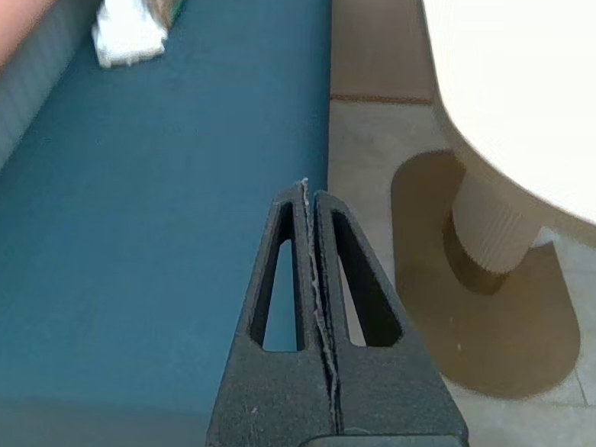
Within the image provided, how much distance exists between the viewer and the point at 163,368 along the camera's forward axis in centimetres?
54.8

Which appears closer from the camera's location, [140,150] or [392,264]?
[140,150]

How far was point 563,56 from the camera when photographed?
0.46m

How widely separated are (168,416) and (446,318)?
81.3 centimetres

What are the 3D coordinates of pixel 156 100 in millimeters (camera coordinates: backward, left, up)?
(-869, 252, 220)

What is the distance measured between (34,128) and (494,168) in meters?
0.75

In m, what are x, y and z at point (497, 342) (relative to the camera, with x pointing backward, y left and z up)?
(-1.150, -0.446, -0.266)

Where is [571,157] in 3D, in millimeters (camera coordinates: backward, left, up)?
(-369, -194, 47)

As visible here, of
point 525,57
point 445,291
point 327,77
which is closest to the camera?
point 525,57

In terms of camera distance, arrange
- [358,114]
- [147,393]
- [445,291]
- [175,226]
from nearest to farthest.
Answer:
[147,393], [175,226], [445,291], [358,114]

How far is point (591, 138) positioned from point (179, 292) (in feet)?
1.49

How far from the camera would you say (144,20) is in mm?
954

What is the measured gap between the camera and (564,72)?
17.40 inches

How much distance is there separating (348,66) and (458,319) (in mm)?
888

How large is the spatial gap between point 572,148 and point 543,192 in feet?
0.19

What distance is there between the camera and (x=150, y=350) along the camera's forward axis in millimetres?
560

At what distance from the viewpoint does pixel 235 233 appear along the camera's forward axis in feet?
2.21

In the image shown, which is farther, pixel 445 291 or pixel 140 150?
pixel 445 291

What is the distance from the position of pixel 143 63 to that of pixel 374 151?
2.827 feet

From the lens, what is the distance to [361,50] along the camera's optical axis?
1.59 m

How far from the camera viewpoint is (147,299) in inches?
23.71

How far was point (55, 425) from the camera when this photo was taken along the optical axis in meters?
0.58

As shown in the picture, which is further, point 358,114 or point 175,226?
point 358,114
